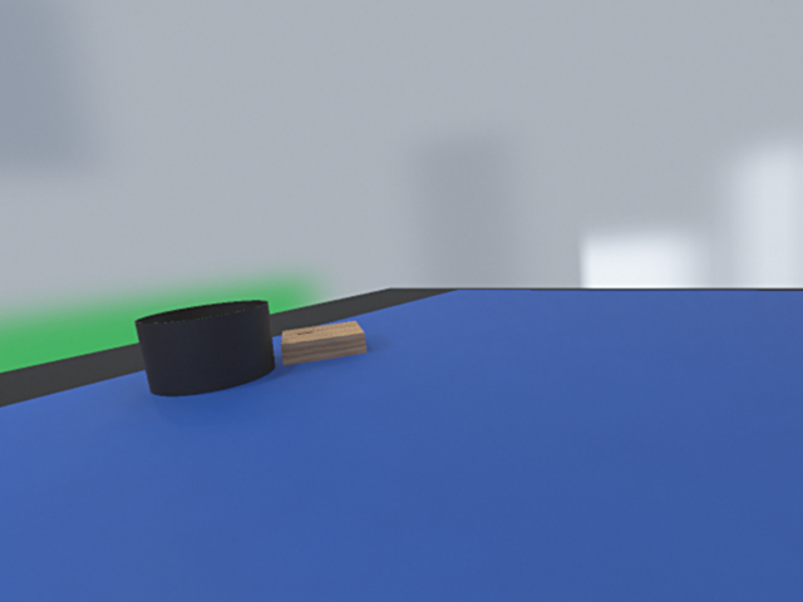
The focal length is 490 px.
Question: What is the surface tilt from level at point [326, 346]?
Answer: 90°

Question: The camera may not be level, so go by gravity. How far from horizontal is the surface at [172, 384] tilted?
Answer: 88°

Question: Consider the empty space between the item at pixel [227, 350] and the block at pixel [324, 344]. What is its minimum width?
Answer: 0.8 cm

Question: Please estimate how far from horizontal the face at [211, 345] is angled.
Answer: 88°

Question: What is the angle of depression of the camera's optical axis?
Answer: 8°

